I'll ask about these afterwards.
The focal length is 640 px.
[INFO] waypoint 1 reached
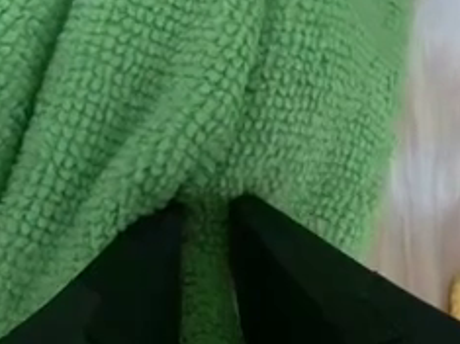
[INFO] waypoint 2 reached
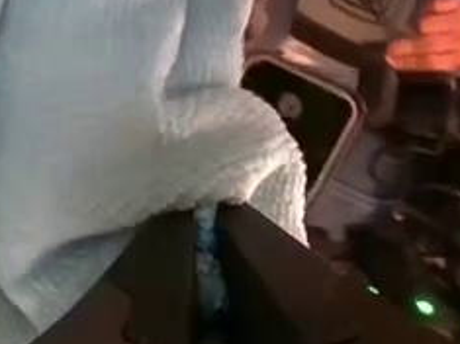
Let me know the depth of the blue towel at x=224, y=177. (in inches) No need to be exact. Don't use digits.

four inches

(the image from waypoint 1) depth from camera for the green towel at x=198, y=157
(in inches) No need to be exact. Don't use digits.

four inches

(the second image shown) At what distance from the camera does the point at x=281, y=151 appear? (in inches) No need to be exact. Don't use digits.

four inches

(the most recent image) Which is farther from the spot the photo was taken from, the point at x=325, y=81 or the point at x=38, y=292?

the point at x=325, y=81

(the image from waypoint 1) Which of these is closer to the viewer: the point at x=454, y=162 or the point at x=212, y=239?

the point at x=212, y=239

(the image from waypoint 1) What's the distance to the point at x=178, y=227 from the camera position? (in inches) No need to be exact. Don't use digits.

four inches

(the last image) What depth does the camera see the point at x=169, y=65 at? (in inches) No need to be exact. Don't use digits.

four inches

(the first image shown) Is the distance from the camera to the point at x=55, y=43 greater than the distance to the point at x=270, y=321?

yes

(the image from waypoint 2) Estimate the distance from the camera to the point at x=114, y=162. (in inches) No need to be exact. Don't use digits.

four inches

